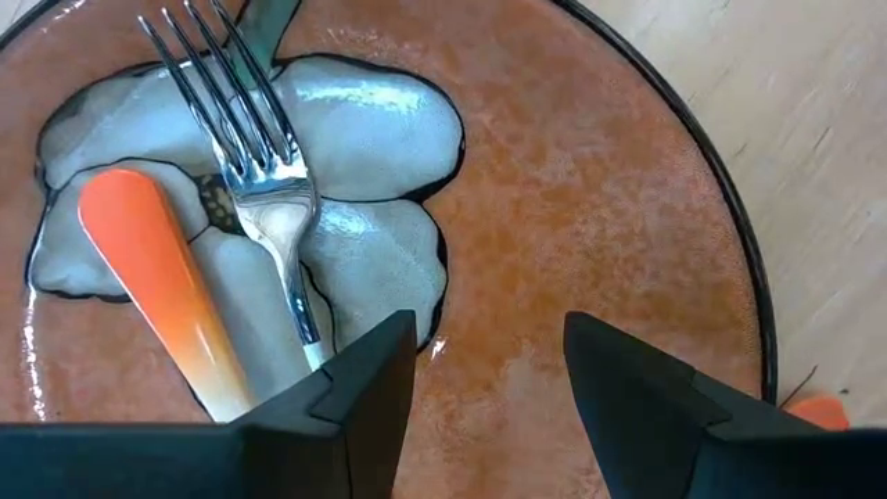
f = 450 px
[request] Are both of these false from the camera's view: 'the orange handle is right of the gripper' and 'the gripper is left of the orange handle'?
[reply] yes
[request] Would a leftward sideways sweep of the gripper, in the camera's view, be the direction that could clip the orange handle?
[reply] yes
